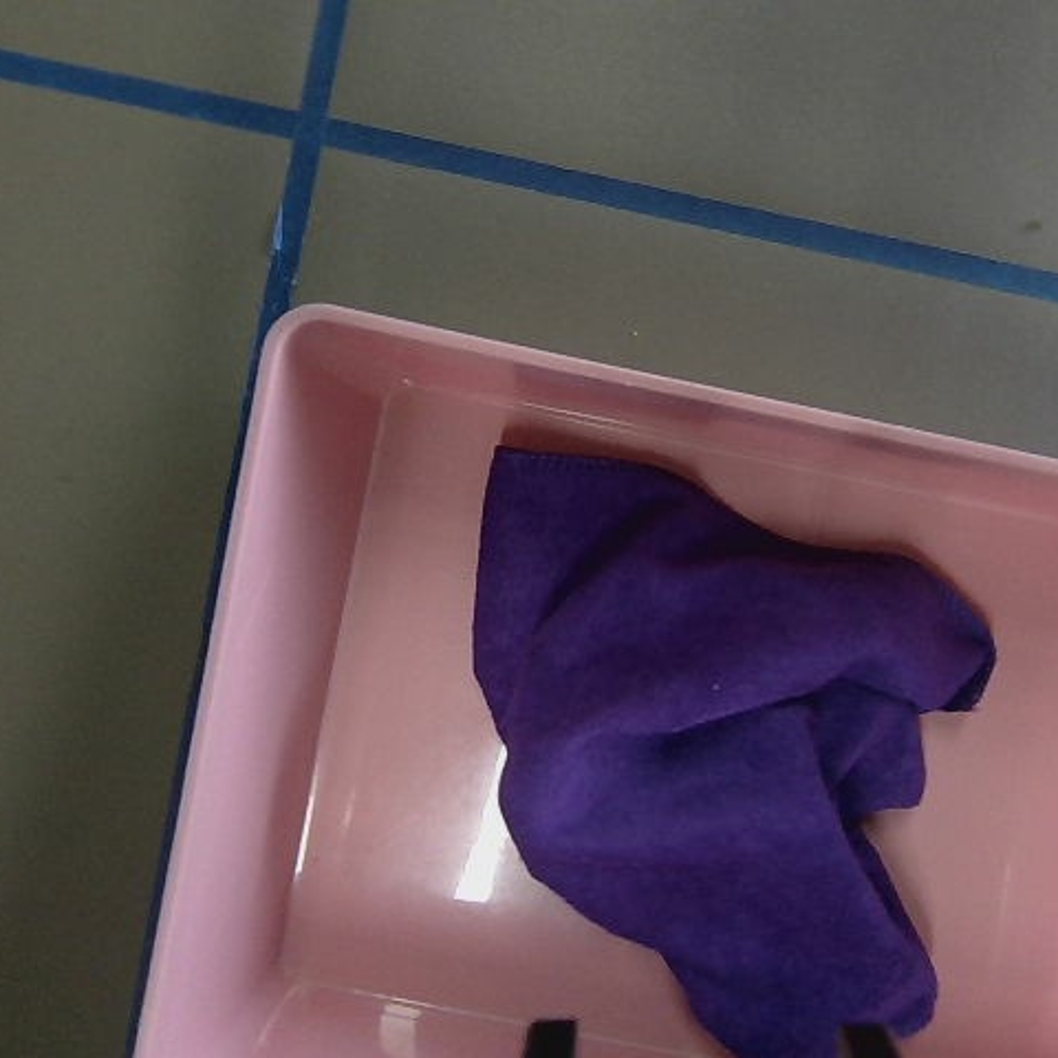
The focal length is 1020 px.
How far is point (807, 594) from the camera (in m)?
0.349
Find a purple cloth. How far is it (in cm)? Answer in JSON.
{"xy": [706, 730], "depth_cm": 33.7}
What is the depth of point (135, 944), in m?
0.378
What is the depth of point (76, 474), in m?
0.370
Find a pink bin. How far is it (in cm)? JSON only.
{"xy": [276, 664], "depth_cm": 31.2}
